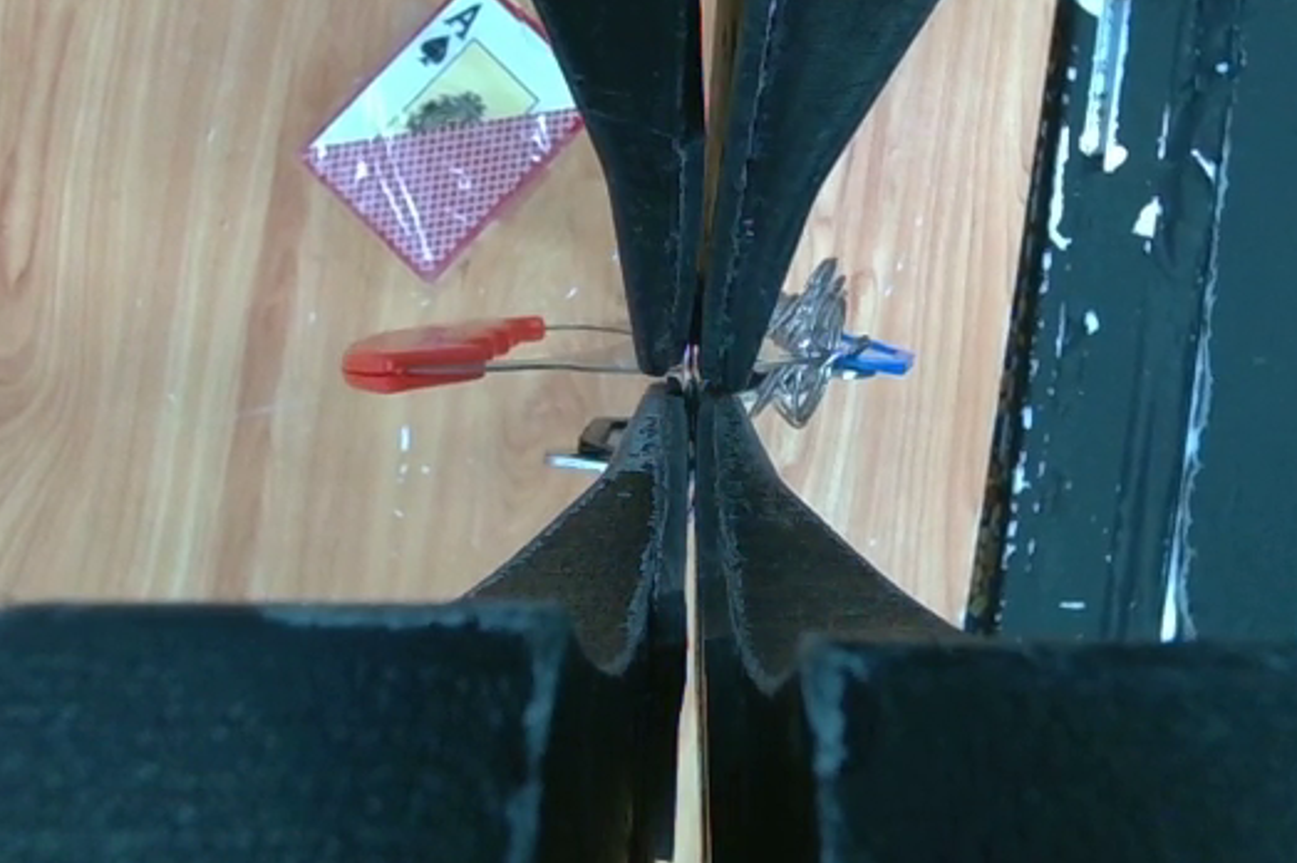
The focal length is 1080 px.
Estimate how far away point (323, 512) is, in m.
0.381
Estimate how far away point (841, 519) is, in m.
0.392
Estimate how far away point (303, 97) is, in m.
0.384
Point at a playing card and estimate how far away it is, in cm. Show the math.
Position in the image: (462, 120)
Endpoints: (390, 64), (520, 190)
Size in the image = √((520 - 390)² + (190 - 64)²) = 181 px
True size ≈ 6.2 cm
Distance = focal length × true size / size in the image = 1080 × 6.2 / 181 = 37.0 cm
